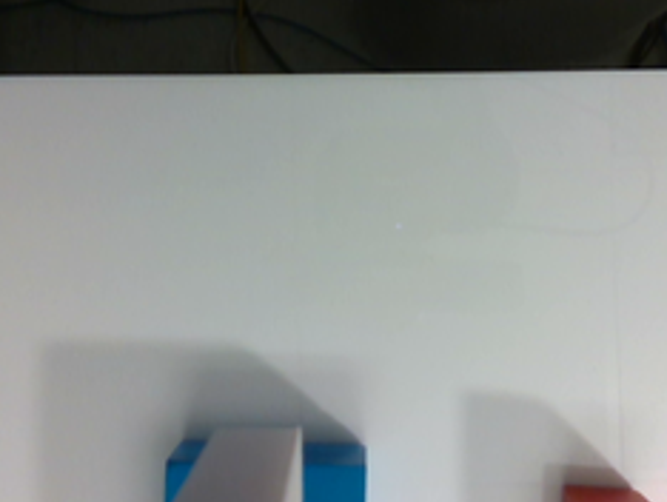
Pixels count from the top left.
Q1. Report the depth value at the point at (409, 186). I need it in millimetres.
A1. roughly 330 millimetres

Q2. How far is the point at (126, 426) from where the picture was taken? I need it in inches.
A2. roughly 13.2 inches

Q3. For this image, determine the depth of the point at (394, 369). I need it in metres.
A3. roughly 0.334 metres

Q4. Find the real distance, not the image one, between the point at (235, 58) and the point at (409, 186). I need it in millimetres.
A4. roughly 996 millimetres

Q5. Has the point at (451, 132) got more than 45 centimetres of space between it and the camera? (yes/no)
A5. no

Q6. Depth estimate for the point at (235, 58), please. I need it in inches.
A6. roughly 50.2 inches

